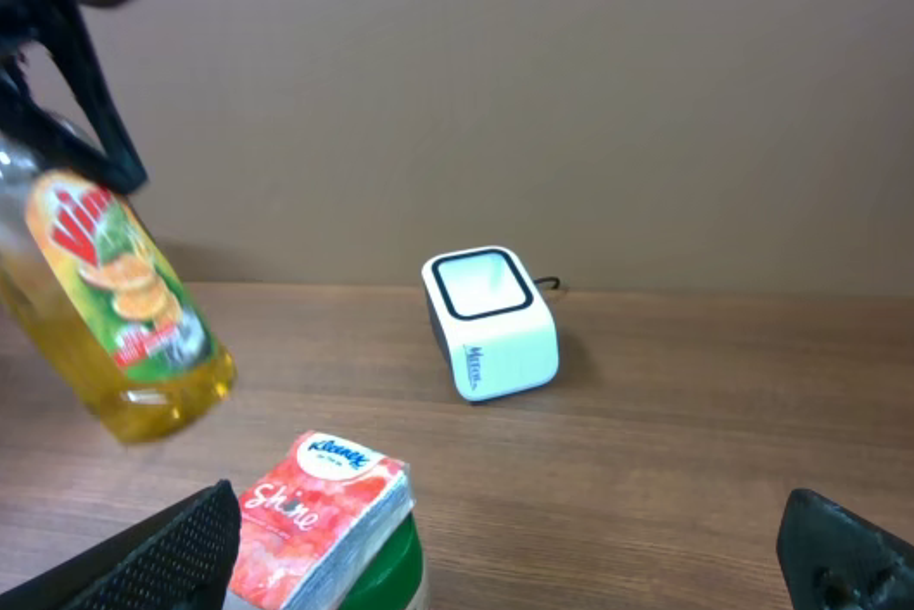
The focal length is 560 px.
Operator: How should the jaws travel relative to themselves to get to the bottle located at (59, 247) in cm? Round it.
Robot: 17 centimetres to the left, 1 centimetre up and 13 centimetres forward
